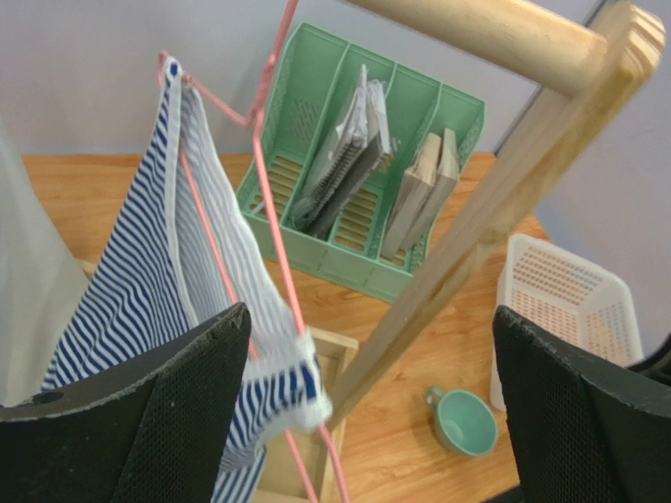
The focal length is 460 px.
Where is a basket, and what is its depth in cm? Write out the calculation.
Pixel: (427, 105)
Edges: (303, 271), (394, 63)
Span in pixels = √((394 - 303)² + (271 - 63)²) = 227 px
Actual span ≈ 36.7 cm
Depth = focal length · actual span / span in pixels = 460 · 36.7 / 227 = 74.4 cm
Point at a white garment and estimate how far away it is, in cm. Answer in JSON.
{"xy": [1, 276], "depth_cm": 41.1}
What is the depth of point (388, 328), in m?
0.397
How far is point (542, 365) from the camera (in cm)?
10.5
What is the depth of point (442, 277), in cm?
31.0
